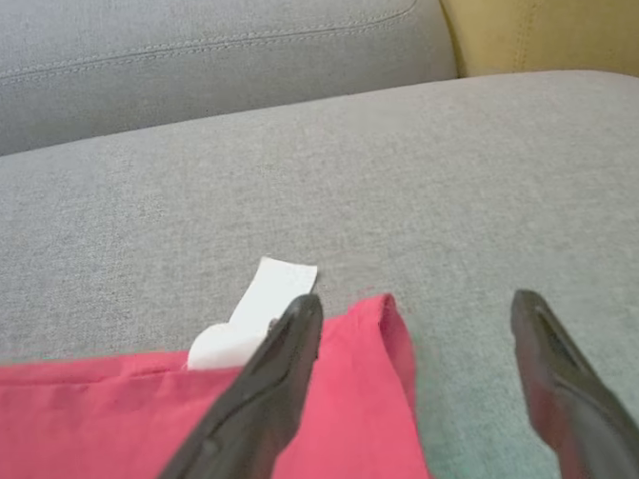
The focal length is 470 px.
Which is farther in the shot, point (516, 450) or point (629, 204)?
point (629, 204)

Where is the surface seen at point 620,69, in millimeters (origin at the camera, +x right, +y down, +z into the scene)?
(264, -153, 382)

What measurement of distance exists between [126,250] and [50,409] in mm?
78

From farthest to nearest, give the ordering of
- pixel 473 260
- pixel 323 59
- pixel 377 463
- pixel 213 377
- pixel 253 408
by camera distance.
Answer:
pixel 323 59, pixel 473 260, pixel 213 377, pixel 377 463, pixel 253 408

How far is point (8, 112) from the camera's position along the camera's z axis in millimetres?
459

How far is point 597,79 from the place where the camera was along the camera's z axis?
0.297 m

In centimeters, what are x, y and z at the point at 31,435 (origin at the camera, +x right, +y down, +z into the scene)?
(-9.3, 6.4, 16.6)

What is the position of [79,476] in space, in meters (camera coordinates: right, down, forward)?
(-0.073, 0.074, 0.155)

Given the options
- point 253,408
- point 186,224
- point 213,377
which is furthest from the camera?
point 186,224

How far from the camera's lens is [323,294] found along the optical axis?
19.5cm

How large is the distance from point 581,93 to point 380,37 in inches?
8.36

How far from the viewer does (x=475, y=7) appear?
1.384 ft

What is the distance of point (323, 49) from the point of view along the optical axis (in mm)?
436

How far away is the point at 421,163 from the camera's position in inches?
9.63

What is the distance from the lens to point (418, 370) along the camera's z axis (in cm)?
16.6

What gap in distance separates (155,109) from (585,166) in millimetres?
366

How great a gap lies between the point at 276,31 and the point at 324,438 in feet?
1.238

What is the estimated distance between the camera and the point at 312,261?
0.208 m

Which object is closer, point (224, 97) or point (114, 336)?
point (114, 336)

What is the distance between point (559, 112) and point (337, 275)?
17.6 cm

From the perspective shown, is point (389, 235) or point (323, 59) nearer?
point (389, 235)

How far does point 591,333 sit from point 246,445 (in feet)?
0.486

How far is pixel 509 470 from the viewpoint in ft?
0.459
